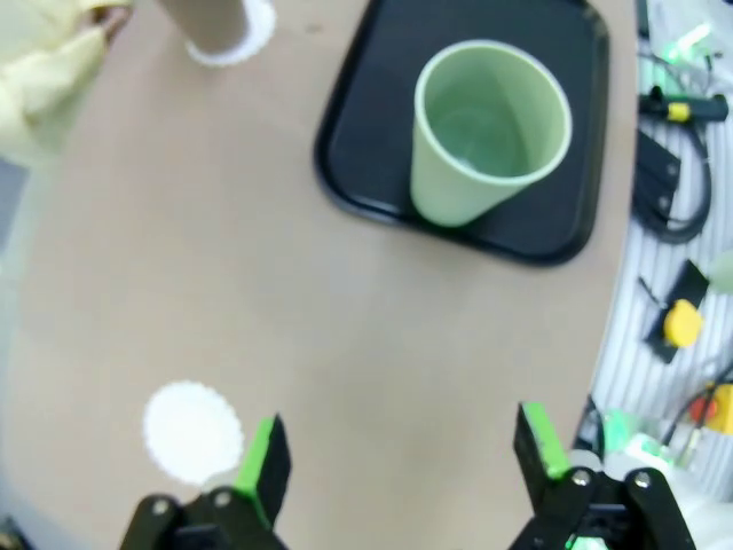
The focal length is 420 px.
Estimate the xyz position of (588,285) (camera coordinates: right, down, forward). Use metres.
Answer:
(0.205, 0.003, 0.351)

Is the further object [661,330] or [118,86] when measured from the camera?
[661,330]

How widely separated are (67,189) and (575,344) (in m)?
0.539

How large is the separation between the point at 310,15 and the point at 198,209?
23.1 cm

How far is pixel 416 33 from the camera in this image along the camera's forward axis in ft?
1.194

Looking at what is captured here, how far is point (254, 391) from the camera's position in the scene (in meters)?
0.348

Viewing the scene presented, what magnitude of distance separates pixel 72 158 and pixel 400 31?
37.4 centimetres

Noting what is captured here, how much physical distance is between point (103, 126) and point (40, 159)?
0.338 m

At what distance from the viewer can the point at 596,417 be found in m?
0.468

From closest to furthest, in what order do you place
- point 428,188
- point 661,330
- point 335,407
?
1. point 428,188
2. point 335,407
3. point 661,330

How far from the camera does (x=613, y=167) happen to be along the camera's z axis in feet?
1.167

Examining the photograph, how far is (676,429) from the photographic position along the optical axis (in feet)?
1.439

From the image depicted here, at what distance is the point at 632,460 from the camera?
421 mm

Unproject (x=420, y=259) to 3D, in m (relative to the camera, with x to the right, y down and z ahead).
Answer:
(0.046, -0.019, 0.354)

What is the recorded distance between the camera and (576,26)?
0.365 metres

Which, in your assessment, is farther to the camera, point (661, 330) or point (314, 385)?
point (661, 330)

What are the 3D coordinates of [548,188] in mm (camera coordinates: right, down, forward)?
(167, -86, 355)

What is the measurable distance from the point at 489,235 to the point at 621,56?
28.6 cm

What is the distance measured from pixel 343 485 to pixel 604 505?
0.989ft

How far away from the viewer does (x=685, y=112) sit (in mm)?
471

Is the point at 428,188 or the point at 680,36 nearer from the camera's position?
the point at 428,188

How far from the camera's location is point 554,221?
0.353m

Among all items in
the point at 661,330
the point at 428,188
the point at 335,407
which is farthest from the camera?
the point at 661,330
